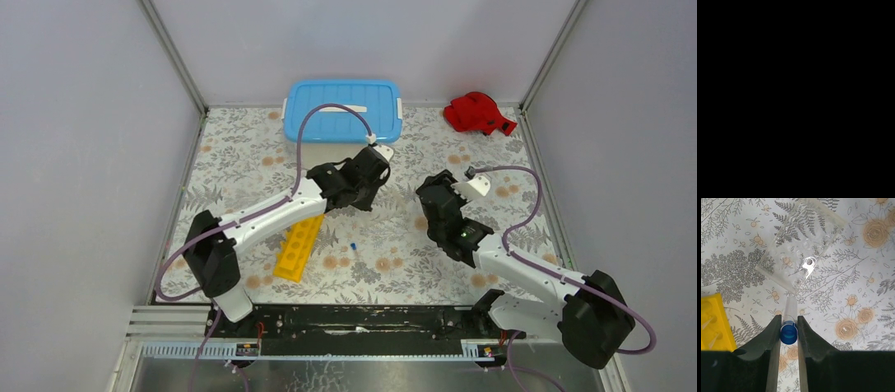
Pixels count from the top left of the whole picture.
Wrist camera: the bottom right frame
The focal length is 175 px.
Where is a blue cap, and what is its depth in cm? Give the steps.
Location: (789, 333)
Edges: (788, 321), (788, 344)
Span in pixels = 344 - 321 = 23 px
True span ≈ 1.8 cm
Depth = focal length * true span / span in pixels = 175 * 1.8 / 23 = 13.7 cm
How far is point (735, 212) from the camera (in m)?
0.279
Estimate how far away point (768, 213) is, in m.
0.280
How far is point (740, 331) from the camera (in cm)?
32.0
